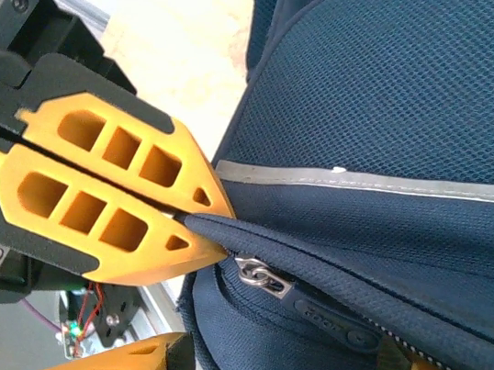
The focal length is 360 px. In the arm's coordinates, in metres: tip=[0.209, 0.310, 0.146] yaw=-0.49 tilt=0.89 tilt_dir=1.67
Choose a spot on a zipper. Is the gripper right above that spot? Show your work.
Zipper: at (335, 319)
Going straight down, the gripper lands at: (313, 344)
Error right in the image ≈ 0.010 m
Error up in the image ≈ 0.007 m
Image right, in the arm's axes = (cos(yaw), sin(yaw)) = (cos(-0.49), sin(-0.49)) = (0.882, -0.471)
Image up, in the arm's axes = (-sin(yaw), cos(yaw)) = (0.471, 0.882)
Move = error right × image right + error up × image up = 0.010 × (0.882, -0.471) + 0.007 × (0.471, 0.882) = (0.012, 0.001) m
New position = tip + move = (0.209, 0.310) + (0.012, 0.001) = (0.221, 0.311) m
Length of the move = √(0.012² + 0.001²) = 0.012 m
Lined up (within 0.02 m)? 0.012 < 0.02, so yes
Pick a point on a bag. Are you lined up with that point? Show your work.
Bag: at (397, 162)
Going straight down, the gripper lands at: (313, 344)
Error right in the image ≈ 0.025 m
Error up in the image ≈ 0.052 m
Image right, in the arm's axes = (cos(yaw), sin(yaw)) = (cos(-0.49), sin(-0.49)) = (0.882, -0.471)
Image up, in the arm's axes = (-sin(yaw), cos(yaw)) = (0.471, 0.882)
Move = error right × image right + error up × image up = 0.025 × (0.882, -0.471) + 0.052 × (0.471, 0.882) = (0.047, 0.034) m
New position = tip + move = (0.209, 0.310) + (0.047, 0.034) = (0.256, 0.344) m
Length of the move = √(0.047² + 0.034²) = 0.058 m
Lined up (within 0.02 m)? 0.058 ≥ 0.02, so no
